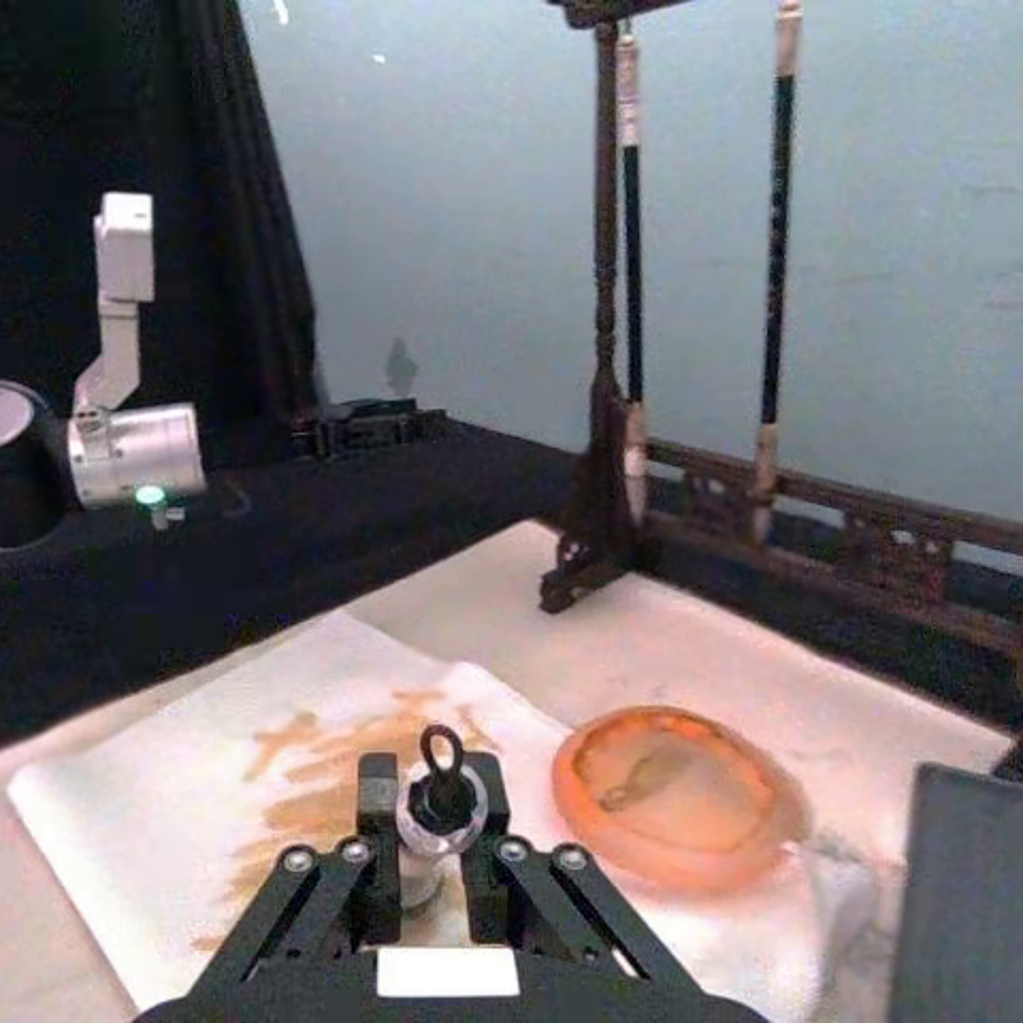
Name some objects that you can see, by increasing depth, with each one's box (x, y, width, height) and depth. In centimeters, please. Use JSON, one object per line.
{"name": "orange ceramic bowl", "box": [552, 708, 258, 185], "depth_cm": 37.1}
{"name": "white paper sheet", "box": [9, 614, 865, 409], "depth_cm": 41.1}

